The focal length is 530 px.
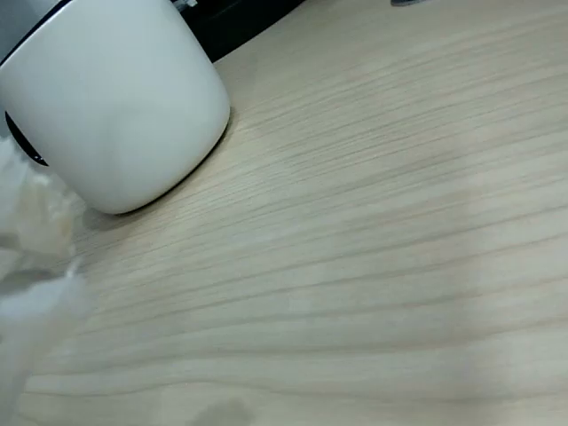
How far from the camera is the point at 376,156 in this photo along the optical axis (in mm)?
127

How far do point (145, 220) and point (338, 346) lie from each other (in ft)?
0.344

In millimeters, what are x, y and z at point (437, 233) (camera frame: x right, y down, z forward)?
(24, 2, 98)

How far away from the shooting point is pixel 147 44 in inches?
5.75

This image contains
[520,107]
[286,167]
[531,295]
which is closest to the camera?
[531,295]

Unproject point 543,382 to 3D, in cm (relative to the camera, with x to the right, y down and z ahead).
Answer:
(3.4, 2.3, 6.5)

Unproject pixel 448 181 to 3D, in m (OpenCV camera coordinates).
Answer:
(0.029, -0.009, 0.107)

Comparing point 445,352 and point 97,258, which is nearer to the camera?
point 445,352

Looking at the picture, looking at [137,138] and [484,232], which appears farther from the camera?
[137,138]

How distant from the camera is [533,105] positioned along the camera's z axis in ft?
0.349

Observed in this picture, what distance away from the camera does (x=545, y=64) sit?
112mm

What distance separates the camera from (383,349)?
86mm

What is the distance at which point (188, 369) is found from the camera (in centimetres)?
10.8

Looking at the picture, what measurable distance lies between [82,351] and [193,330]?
0.046 metres

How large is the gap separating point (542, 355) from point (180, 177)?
135 mm

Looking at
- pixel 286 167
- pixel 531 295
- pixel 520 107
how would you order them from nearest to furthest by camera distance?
pixel 531 295 < pixel 520 107 < pixel 286 167

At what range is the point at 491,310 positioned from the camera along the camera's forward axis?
3.14 inches

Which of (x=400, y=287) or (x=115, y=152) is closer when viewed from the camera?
(x=400, y=287)

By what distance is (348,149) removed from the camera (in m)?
0.136

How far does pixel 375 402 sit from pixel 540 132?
0.212 feet

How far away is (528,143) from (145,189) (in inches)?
4.81

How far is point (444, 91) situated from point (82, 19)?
0.103 meters

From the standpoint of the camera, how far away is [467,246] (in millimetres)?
92
